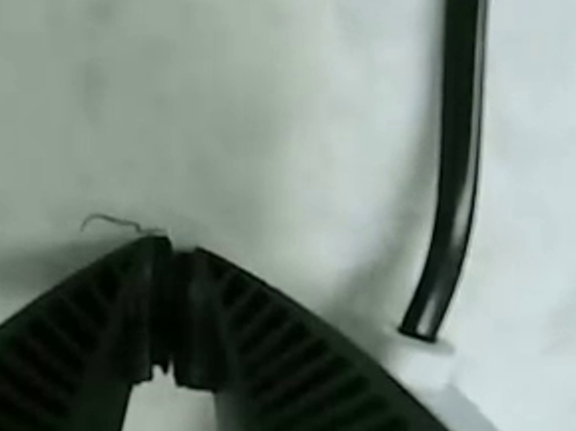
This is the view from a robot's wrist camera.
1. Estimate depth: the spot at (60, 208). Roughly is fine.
Looks like 138 millimeters.
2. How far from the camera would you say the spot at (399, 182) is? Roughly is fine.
Around 146 millimeters.
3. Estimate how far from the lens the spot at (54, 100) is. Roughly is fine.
The depth is 133 millimeters.
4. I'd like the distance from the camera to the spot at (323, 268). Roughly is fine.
149 millimeters, roughly.
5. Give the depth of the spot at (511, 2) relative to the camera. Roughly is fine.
Estimated at 140 millimeters.
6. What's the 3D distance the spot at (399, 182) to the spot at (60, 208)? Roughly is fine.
Roughly 54 millimeters in a straight line.
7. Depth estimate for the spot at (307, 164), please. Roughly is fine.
Close to 143 millimeters.
